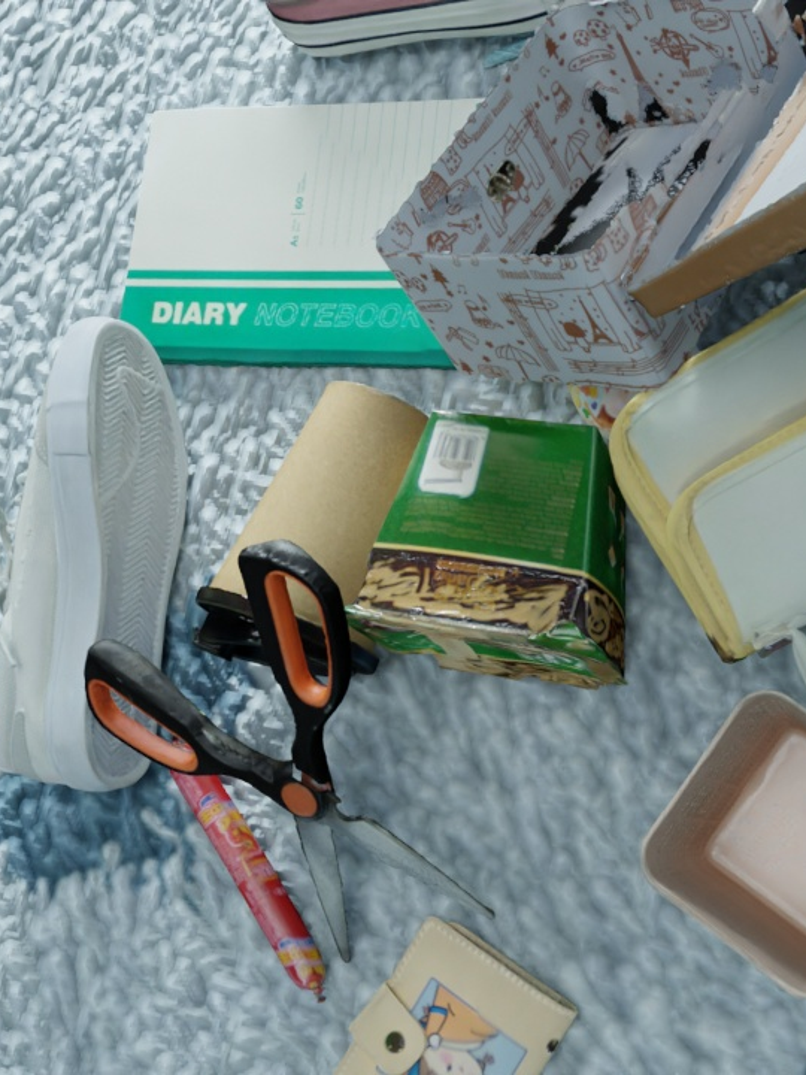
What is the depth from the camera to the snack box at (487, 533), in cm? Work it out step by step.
Edges: (348, 606), (624, 606)
Real size across the view ≈ 12.6 cm
Apparent size = 624 − 348 = 276 px
Focal length ≈ 1370 px
Depth = focal length × real size ÷ apparent size = 1370 × 12.6 ÷ 276 = 62.5 cm
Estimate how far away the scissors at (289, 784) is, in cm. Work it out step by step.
Edges: (281, 539), (454, 897)
Real size across the view ≈ 18.0 cm
Apparent size = √((454 − 281)² + (897 − 539)²) = 398 px
Depth = focal length × real size ÷ apparent size = 1370 × 18.0 ÷ 398 = 62.0 cm
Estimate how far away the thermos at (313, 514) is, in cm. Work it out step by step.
Edges: (393, 395), (228, 659)
Real size across the view ≈ 15.2 cm
Apparent size = √((393 − 228)² + (659 − 395)²) = 311 px
Depth = focal length × real size ÷ apparent size = 1370 × 15.2 ÷ 311 = 67.0 cm
